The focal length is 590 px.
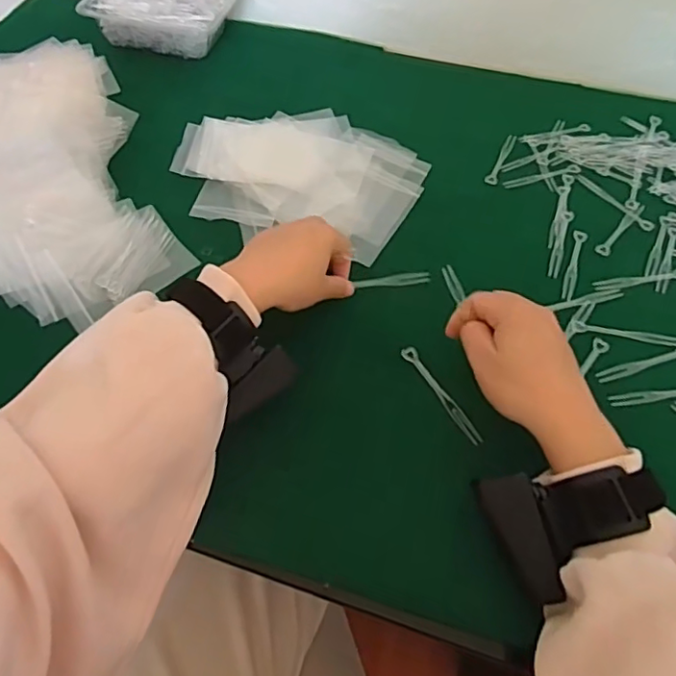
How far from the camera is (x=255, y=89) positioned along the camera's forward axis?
2.070 feet

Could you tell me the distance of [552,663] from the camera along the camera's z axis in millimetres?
363

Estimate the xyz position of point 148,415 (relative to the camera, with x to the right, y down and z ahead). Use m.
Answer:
(-0.114, 0.043, 0.351)

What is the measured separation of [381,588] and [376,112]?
0.458 metres

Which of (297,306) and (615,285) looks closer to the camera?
(297,306)

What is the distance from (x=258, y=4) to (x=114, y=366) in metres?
0.568

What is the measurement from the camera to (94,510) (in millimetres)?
337

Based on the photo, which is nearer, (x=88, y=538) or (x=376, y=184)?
(x=88, y=538)

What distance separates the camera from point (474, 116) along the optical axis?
0.645 metres

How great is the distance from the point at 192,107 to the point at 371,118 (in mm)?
199

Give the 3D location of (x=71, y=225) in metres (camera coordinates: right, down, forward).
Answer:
(-0.233, -0.100, 0.481)

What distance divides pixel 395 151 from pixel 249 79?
0.197 m

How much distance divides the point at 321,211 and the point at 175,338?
237mm

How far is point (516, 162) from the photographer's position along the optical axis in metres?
0.616

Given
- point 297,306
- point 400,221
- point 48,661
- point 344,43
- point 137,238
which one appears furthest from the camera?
point 344,43

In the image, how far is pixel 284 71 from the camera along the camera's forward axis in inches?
25.42

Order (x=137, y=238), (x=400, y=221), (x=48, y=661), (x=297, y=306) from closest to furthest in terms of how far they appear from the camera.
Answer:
(x=48, y=661) → (x=297, y=306) → (x=137, y=238) → (x=400, y=221)

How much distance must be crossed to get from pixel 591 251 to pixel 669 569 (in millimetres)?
300

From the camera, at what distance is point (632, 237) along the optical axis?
0.574m

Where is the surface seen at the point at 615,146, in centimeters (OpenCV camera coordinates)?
(29.0, -20.8, 63.3)

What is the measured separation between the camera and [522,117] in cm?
65.5

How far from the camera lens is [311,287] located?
44.8 cm
